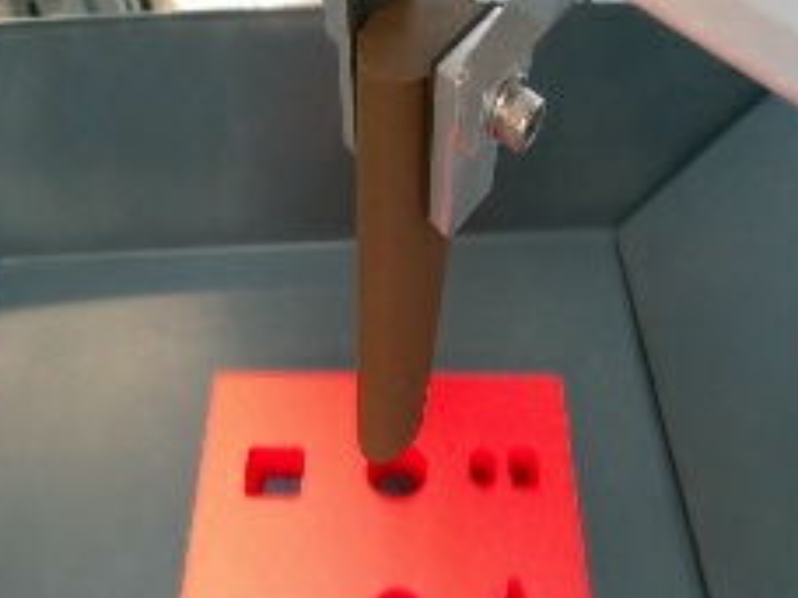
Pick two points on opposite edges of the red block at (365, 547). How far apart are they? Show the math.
Physical size ≈ 22.7 cm
Edge pixels: (190, 547), (582, 547)
Size in pixels = 582 - 190 = 392 px
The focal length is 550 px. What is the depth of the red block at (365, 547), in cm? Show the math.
Distance = focal length × physical size / size in pixels = 550 × 22.7 / 392 = 31.8 cm
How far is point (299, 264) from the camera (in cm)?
45.5
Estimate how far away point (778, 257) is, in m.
0.360
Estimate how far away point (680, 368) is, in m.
0.392
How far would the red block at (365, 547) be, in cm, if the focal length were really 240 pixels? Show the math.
Distance = focal length × physical size / size in pixels = 240 × 22.7 / 392 = 13.9 cm
